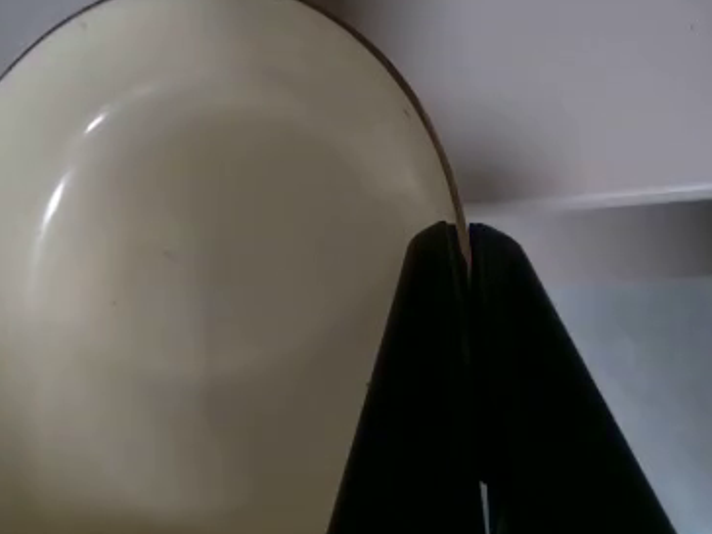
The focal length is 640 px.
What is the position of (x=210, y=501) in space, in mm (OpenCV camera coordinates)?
(-37, 61, 172)

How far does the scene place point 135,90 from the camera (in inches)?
6.97

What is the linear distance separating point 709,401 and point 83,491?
57.4 centimetres

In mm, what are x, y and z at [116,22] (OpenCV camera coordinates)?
(-60, -62, 168)

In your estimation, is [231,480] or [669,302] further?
[669,302]

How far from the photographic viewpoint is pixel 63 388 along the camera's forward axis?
182 millimetres

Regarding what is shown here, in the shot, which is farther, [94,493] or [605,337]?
[605,337]

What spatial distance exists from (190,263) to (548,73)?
0.433 ft

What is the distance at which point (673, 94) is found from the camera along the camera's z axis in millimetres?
203

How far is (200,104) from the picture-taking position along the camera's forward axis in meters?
0.174

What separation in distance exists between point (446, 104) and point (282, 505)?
141 millimetres

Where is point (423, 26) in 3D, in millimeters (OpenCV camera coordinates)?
(24, -84, 222)

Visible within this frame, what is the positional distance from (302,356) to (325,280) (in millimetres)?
21

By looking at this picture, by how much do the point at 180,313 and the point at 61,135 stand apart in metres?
0.059

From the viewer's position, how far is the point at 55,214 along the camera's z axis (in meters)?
0.186

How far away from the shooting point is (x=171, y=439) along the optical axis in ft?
0.581

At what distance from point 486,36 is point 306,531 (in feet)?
0.542

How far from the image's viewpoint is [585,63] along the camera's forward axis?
0.683 ft

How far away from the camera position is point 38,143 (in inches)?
7.14

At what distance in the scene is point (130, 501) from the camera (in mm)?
174
